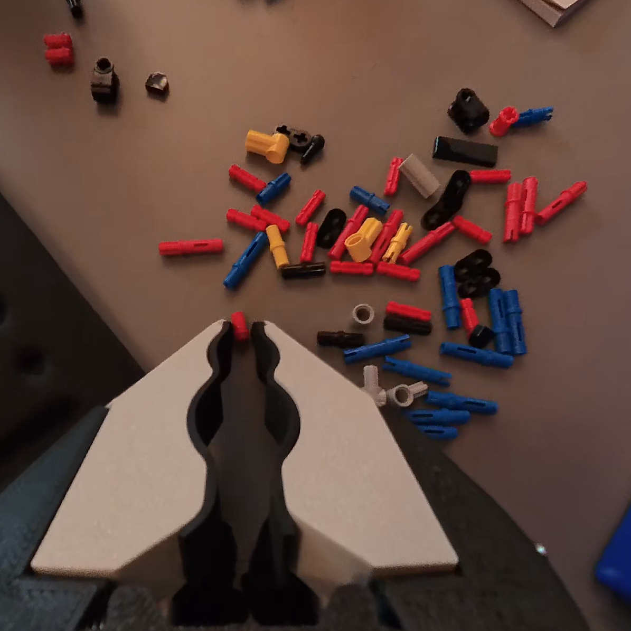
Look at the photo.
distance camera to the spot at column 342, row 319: 16.1 cm
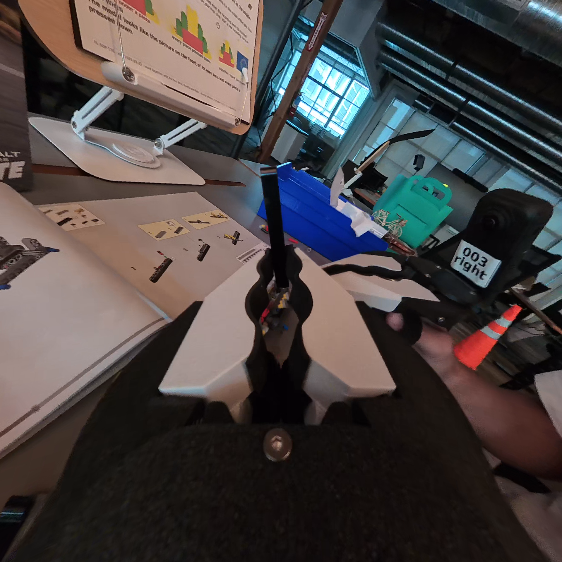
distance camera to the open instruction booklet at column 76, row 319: 15.7 cm
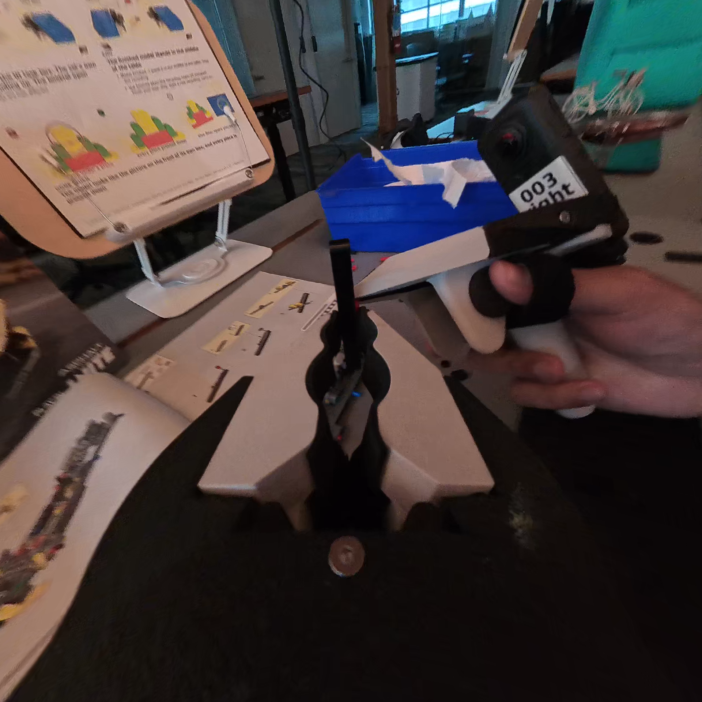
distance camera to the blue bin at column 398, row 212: 42.4 cm
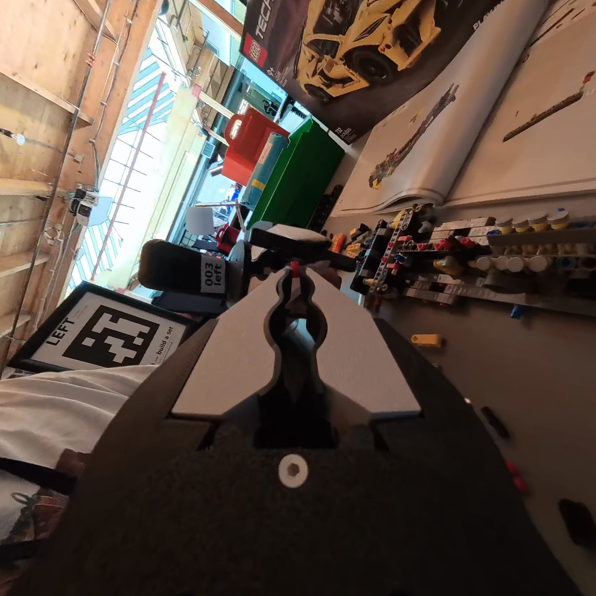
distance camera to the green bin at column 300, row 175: 53.9 cm
